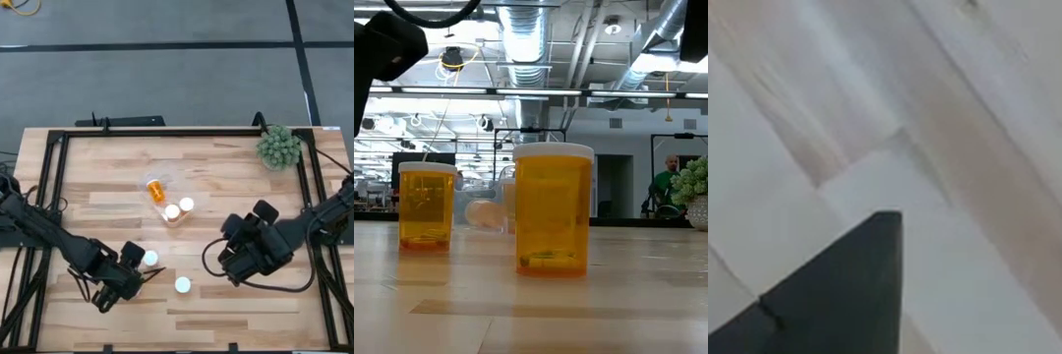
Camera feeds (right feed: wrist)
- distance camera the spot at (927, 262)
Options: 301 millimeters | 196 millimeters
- 301 millimeters
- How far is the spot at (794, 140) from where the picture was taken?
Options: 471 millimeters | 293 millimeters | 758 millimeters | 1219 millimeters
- 293 millimeters
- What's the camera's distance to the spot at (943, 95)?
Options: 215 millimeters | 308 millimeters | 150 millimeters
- 308 millimeters
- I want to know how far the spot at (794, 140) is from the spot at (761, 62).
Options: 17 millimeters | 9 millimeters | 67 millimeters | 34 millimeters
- 34 millimeters
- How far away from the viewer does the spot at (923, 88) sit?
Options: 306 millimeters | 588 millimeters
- 306 millimeters
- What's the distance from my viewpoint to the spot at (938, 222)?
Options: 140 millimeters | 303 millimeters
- 303 millimeters
